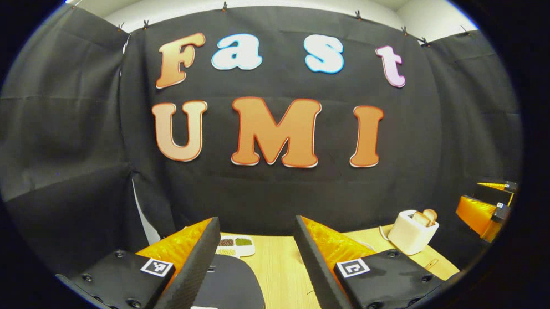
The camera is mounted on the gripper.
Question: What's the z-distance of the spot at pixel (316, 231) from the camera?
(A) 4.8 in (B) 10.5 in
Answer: A

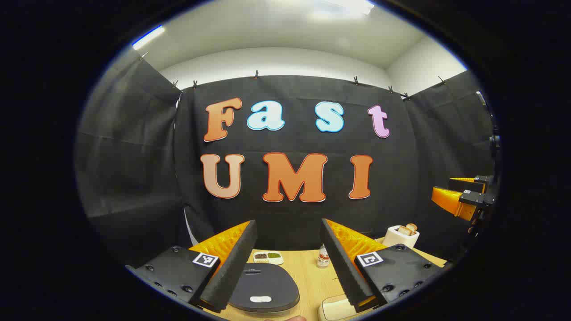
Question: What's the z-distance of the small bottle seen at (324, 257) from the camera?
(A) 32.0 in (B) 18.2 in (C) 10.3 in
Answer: B

